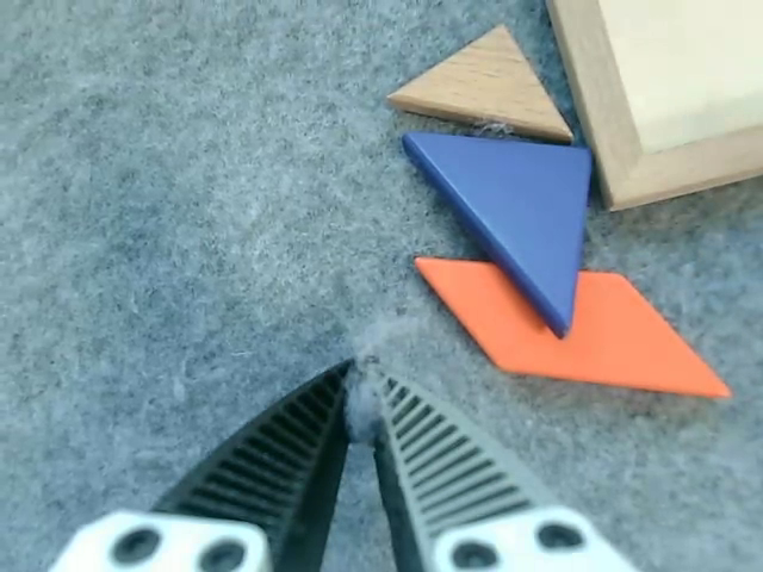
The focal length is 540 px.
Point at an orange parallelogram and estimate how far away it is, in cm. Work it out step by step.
Location: (597, 340)
Endpoints: (565, 379), (579, 271)
Size in pixels = √((579 - 565)² + (379 - 271)²) = 109 px
True size ≈ 2.5 cm
Distance = focal length × true size / size in pixels = 540 × 2.5 / 109 = 12.4 cm
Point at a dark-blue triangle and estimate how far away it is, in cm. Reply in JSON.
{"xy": [519, 210], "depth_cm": 12.4}
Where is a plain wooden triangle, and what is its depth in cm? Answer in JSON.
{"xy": [489, 85], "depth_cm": 13.3}
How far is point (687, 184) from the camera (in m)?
0.12
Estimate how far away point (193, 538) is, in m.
0.07
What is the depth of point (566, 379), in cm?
12.9
